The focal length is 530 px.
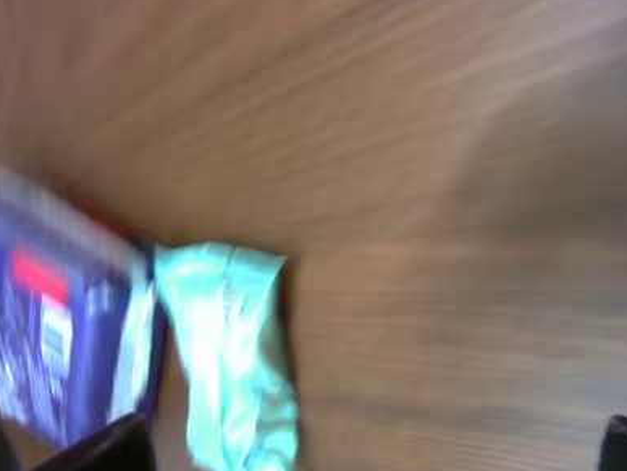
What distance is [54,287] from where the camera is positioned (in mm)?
248

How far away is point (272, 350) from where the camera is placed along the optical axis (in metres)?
0.23

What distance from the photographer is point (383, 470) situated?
0.784 ft

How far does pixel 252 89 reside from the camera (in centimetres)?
22.2

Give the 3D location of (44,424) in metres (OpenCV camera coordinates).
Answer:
(-0.141, 0.101, 0.290)

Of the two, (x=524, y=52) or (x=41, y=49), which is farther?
(x=41, y=49)

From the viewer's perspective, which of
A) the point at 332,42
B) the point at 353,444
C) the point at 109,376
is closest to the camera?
the point at 332,42

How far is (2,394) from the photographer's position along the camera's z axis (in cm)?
29.5

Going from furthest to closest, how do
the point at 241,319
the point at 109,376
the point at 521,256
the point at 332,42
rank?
the point at 109,376 > the point at 241,319 > the point at 332,42 > the point at 521,256

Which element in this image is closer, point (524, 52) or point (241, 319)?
point (524, 52)

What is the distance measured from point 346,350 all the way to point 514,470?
85mm

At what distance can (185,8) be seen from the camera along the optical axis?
0.23 meters

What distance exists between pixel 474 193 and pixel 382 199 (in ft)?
0.12

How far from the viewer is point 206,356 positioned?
24.4 cm

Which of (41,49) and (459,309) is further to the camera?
(41,49)

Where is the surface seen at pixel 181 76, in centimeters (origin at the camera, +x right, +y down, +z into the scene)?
(-5.7, -7.0, 24.3)

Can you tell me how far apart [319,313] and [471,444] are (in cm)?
8.5

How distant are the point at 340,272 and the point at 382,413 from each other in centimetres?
6.7

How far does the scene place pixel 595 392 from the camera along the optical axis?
17.2 centimetres

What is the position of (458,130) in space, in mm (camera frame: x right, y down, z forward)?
(50, -36, 176)

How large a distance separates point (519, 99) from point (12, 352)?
26.5cm

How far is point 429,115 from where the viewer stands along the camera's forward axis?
0.593ft

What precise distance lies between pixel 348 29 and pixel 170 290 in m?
0.14
